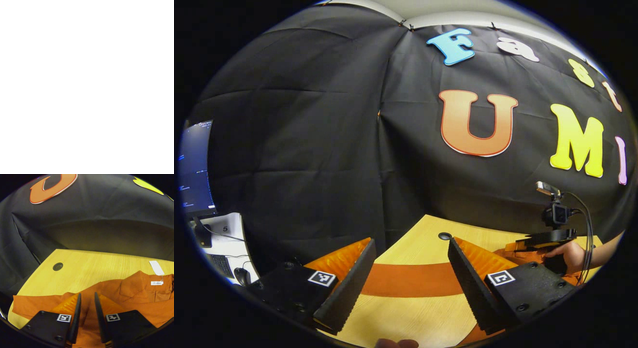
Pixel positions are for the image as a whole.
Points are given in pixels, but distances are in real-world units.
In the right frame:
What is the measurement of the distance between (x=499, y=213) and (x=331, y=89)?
3.048 feet

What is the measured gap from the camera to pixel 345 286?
63mm

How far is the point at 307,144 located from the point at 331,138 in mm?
106

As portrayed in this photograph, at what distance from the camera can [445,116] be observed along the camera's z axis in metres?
0.56

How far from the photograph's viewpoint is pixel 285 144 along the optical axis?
466 millimetres

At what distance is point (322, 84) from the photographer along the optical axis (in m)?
0.49

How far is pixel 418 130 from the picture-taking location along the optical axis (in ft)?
2.01

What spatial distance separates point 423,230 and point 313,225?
18.57 inches

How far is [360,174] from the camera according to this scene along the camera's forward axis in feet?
2.15

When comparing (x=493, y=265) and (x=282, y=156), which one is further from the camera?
(x=282, y=156)

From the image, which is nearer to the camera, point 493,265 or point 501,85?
point 493,265

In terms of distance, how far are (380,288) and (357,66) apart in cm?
94.1

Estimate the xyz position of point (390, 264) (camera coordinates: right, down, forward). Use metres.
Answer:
(-0.046, 0.278, 0.351)

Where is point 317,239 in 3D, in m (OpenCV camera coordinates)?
(-0.408, 0.330, 0.556)

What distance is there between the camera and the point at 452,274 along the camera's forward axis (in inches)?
12.48

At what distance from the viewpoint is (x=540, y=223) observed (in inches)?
17.20

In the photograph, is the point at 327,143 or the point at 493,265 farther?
the point at 327,143

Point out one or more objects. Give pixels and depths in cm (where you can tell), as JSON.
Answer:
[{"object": "table", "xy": [416, 314]}, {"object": "white desk", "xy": [224, 241]}, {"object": "monitor", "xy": [195, 169]}, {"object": "keyboard", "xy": [220, 265]}, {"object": "mouse", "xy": [242, 276]}, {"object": "garment", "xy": [411, 280], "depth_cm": 29.4}]
